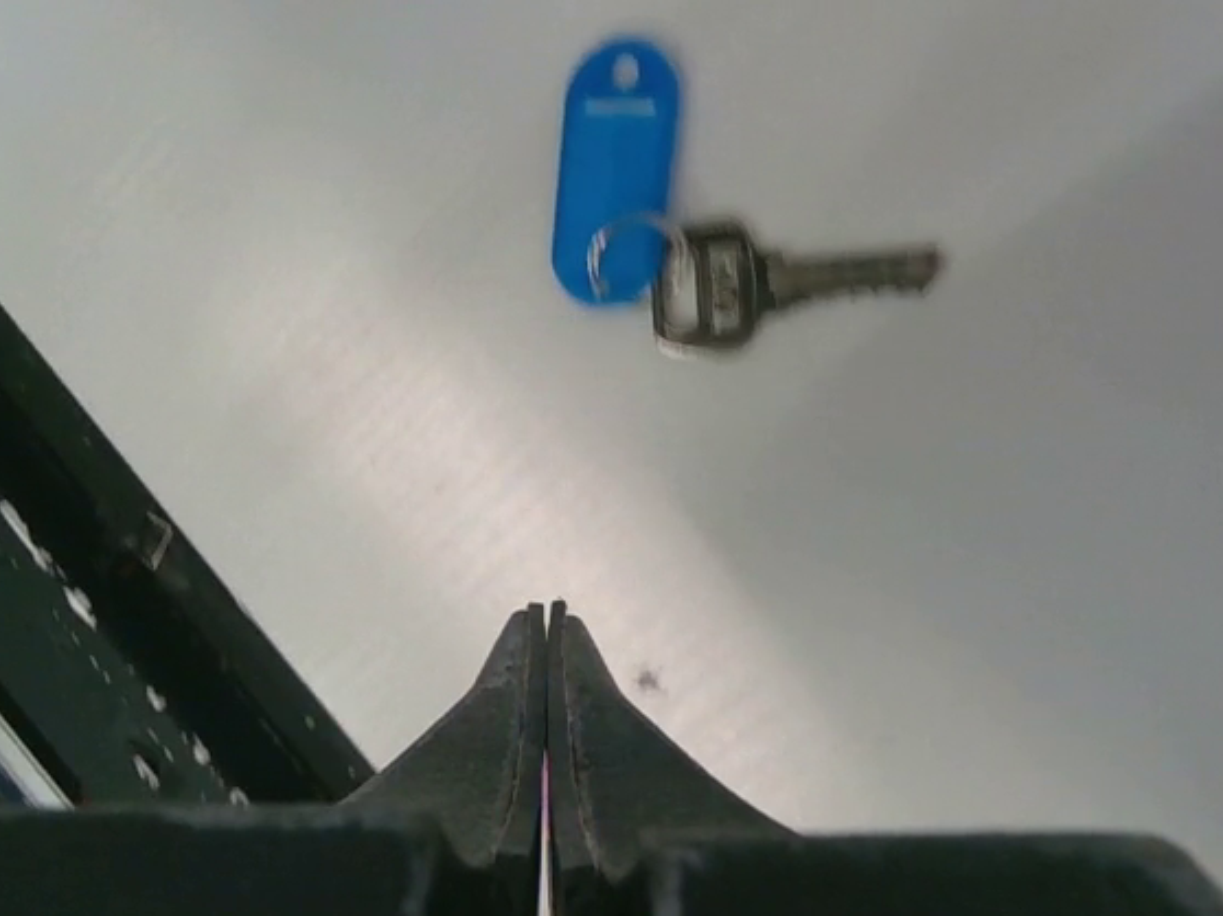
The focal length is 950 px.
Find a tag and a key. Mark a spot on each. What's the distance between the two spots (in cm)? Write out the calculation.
Tag: pixel (621, 110), depth ≈ 18.0 cm
Key: pixel (750, 283), depth ≈ 18.1 cm
Difference across the image ≈ 4.1 cm
Depth difference = 18.1 − 18.0 = 0.1 cm
Straight-line distance = √(difference across the image² + depth difference²) = √(4.1² + 0.1²) = 4.1 cm
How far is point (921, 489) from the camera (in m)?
0.180
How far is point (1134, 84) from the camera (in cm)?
15.7
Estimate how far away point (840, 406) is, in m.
0.181
